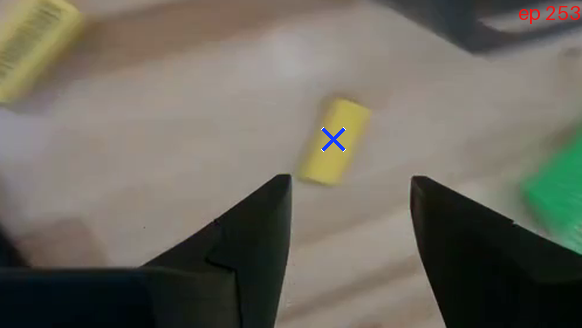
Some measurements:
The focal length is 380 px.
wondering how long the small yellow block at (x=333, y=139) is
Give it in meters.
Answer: 0.056m.
